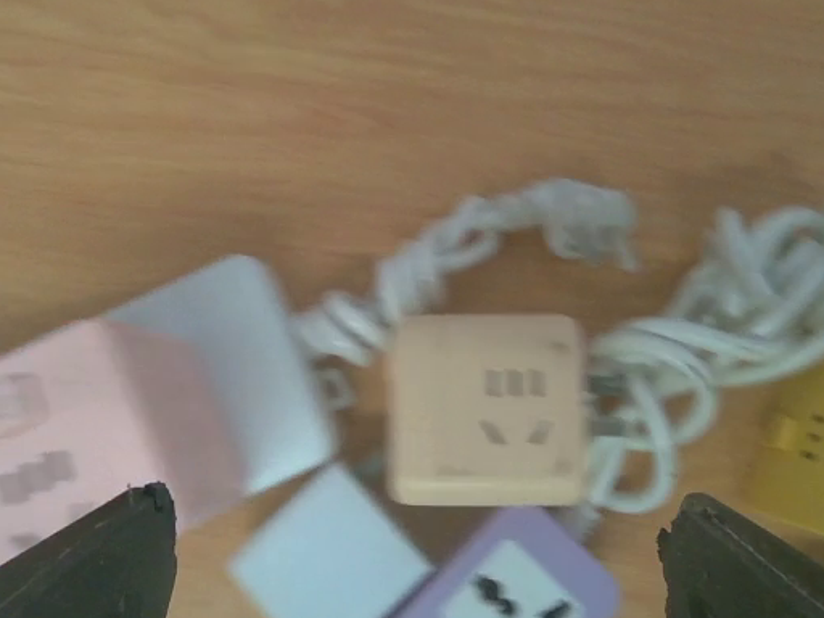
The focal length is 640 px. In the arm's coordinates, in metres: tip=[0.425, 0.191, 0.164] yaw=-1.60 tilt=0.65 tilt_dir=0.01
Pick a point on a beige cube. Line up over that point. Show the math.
Beige cube: pixel (488, 409)
Where the gripper would land: (430, 481)
Error right in the image ≈ 0.017 m
Error up in the image ≈ 0.022 m
Image right, in the arm's axes = (cos(yaw), sin(yaw)) = (cos(-1.60), sin(-1.60)) = (-0.029, -1.000)
Image up, in the arm's axes = (-sin(yaw), cos(yaw)) = (1.000, -0.029)
Move = error right · image right + error up · image up = 0.017 · (-0.029, -1.000) + 0.022 · (1.000, -0.029) = (0.022, -0.018) m
Goal = tip + move = (0.425, 0.191) + (0.022, -0.018) = (0.447, 0.173) m
Length of the move = √(0.022² + (-0.018)²) = 0.028 m
Lined up before moving (within 0.02 m)? 0.028 ≥ 0.02, so no
